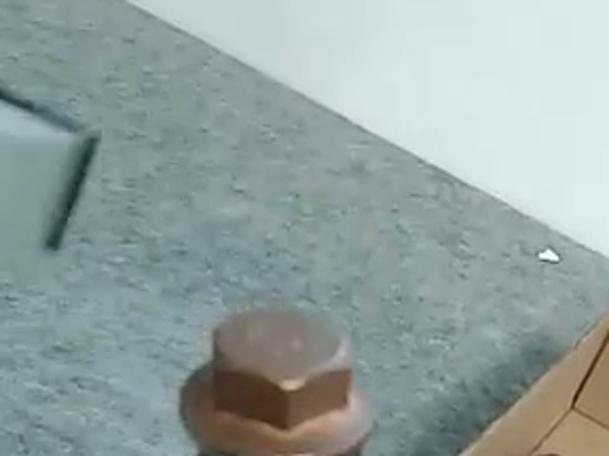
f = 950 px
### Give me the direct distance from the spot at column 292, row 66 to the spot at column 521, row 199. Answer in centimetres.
Around 16 cm.

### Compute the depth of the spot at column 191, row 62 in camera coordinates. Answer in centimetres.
Estimated at 56 cm.

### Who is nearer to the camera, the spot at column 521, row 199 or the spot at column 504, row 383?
It's the spot at column 504, row 383.

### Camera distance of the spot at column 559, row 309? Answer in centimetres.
The spot at column 559, row 309 sits about 42 cm away.

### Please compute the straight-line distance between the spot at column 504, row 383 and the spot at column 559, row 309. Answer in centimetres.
I get 7 cm.

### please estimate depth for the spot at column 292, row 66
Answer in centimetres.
Maybe 57 cm.

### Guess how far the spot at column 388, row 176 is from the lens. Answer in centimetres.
I'd estimate 50 cm.

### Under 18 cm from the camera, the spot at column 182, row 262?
No.

